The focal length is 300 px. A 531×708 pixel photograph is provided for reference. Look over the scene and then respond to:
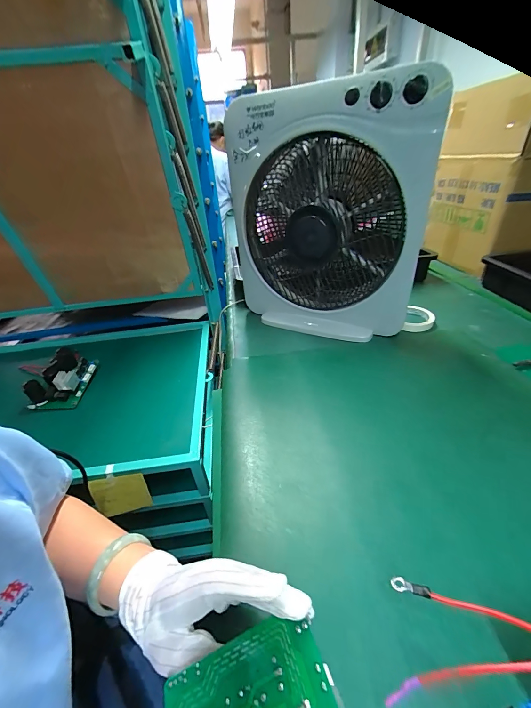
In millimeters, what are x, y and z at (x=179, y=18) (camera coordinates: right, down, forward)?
(-180, -705, 623)

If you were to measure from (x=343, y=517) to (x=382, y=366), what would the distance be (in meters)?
0.303

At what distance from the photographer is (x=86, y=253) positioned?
2.498 ft

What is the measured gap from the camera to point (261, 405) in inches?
19.53

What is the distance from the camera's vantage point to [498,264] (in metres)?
0.719

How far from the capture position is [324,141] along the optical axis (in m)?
0.502

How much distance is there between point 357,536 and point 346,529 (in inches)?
0.48

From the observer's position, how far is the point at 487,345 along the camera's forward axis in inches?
22.59

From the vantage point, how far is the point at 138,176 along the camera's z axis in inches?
25.45

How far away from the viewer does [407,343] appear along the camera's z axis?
2.012ft

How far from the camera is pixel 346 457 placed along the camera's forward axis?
39.8 centimetres

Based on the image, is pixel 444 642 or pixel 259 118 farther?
pixel 259 118

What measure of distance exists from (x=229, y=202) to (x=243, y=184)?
1431 mm

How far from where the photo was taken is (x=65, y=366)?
28.98 inches

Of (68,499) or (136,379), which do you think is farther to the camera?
(136,379)

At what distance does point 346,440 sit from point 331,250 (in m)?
0.340

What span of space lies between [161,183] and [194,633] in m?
0.770

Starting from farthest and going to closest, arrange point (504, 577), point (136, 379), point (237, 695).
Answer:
point (136, 379) > point (504, 577) > point (237, 695)

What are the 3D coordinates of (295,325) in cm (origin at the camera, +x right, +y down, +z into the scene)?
(7.0, -6.6, 67.9)

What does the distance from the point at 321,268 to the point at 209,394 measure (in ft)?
1.347

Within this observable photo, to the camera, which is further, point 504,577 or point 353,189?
point 353,189

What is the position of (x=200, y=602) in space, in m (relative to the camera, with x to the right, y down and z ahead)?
(-0.046, 0.177, 0.211)

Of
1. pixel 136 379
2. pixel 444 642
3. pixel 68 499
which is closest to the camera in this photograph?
pixel 444 642
